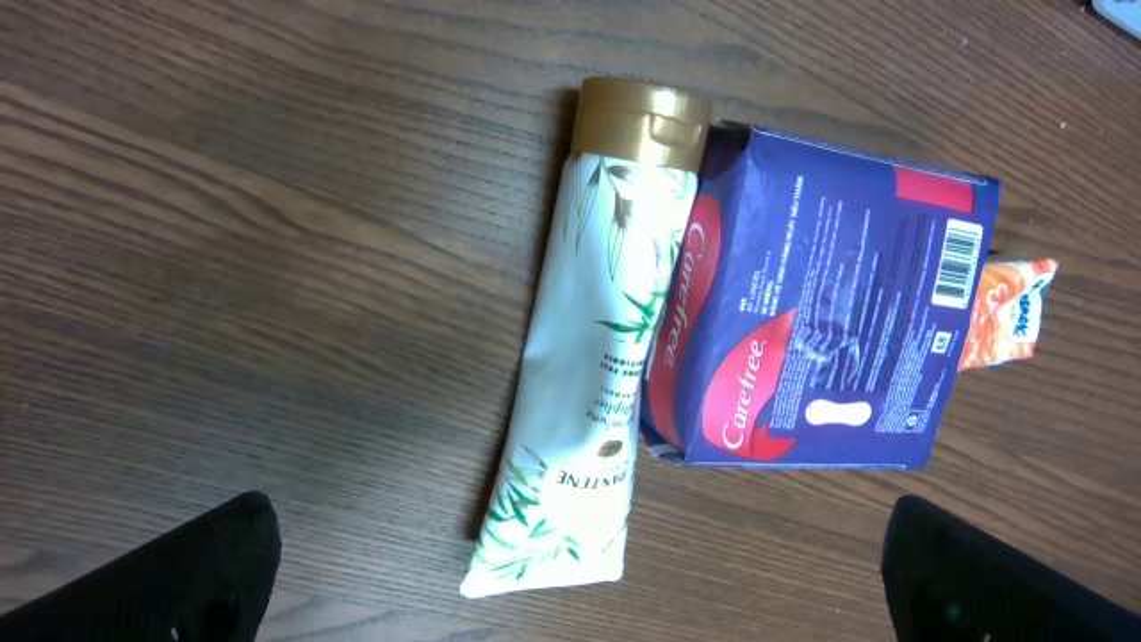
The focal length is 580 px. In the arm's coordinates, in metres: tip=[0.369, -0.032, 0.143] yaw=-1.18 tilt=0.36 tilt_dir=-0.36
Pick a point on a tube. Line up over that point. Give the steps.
Tube: pixel (553, 534)
Spot straight below the gripper: (480, 335)
Error right in the image ≈ 0.024 m
Error up in the image ≈ -0.076 m
Image right, in the arm's axes = (cos(yaw), sin(yaw)) = (cos(-1.18), sin(-1.18)) = (0.381, -0.925)
Image up, in the arm's axes = (-sin(yaw), cos(yaw)) = (0.925, 0.381)
Move = error right * image right + error up * image up = 0.024 * (0.381, -0.925) + (-0.076) * (0.925, 0.381) = (-0.061, -0.051) m
New position = tip + move = (0.369, -0.032) + (-0.061, -0.051) = (0.308, -0.083) m
Length of the move = sqrt((-0.061)^2 + (-0.051)^2) = 0.080 m
Already lined up (within 0.02 m)? 0.080 >= 0.02, so no
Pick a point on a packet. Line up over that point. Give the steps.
Packet: pixel (803, 371)
Spot straight below the gripper: (480, 335)
Error right in the image ≈ 0.110 m
Error up in the image ≈ -0.005 m
Image right, in the arm's axes = (cos(yaw), sin(yaw)) = (cos(-1.18), sin(-1.18)) = (0.381, -0.925)
Image up, in the arm's axes = (-sin(yaw), cos(yaw)) = (0.925, 0.381)
Move = error right * image right + error up * image up = 0.110 * (0.381, -0.925) + (-0.005) * (0.925, 0.381) = (0.037, -0.104) m
New position = tip + move = (0.369, -0.032) + (0.037, -0.104) = (0.406, -0.136) m
Length of the move = sqrt(0.037^2 + (-0.104)^2) = 0.110 m
Already lined up (within 0.02 m)? 0.110 >= 0.02, so no
